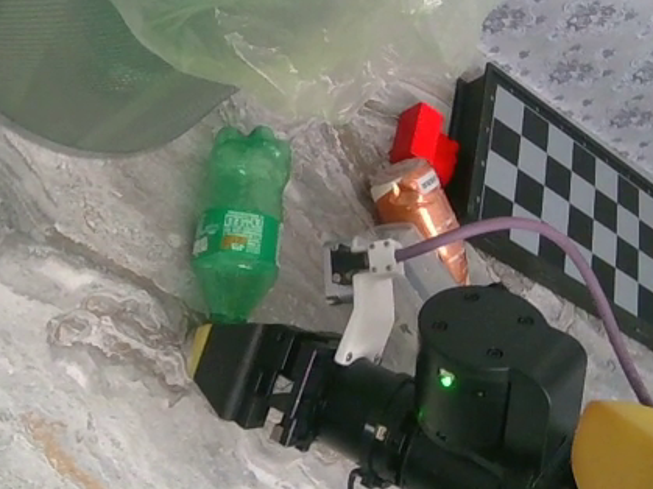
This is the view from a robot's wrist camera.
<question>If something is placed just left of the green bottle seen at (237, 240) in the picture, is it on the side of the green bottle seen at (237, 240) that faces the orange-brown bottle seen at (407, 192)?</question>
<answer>No.</answer>
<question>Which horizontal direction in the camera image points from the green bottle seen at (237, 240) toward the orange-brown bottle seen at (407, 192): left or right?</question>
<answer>Right.</answer>
